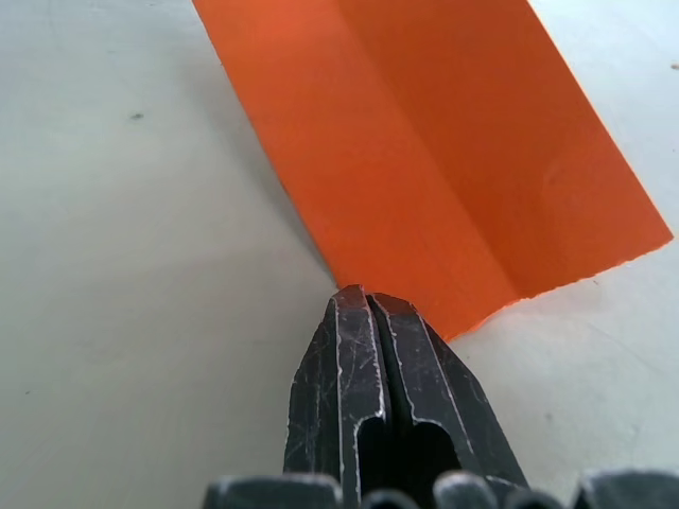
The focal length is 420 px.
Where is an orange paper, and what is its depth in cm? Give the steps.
Pixel: (458, 182)
Edges: (292, 197), (557, 52)
Apparent size = √((557 - 292)² + (197 - 52)²) = 302 px
Physical size ≈ 7.5 cm
Depth = focal length · physical size / apparent size = 420 · 7.5 / 302 = 10.4 cm
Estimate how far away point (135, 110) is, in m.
0.125
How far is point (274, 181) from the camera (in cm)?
12.0
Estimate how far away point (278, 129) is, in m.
0.118
